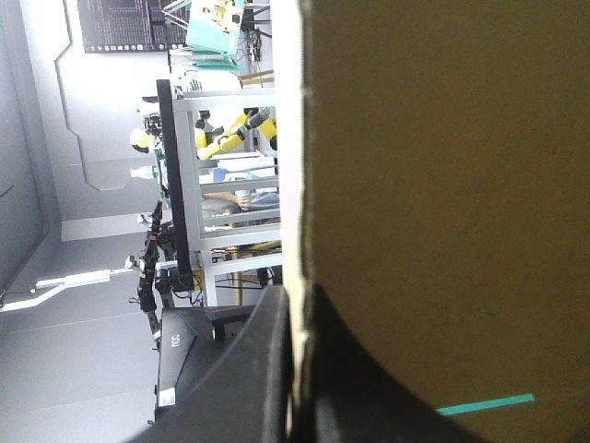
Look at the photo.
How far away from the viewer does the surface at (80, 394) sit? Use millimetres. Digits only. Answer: 3358
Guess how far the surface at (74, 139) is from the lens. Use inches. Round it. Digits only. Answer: 197
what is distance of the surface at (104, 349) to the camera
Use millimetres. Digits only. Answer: 3807
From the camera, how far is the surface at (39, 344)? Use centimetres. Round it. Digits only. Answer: 386
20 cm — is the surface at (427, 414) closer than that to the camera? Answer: Yes.
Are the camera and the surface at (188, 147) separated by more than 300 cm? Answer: No.
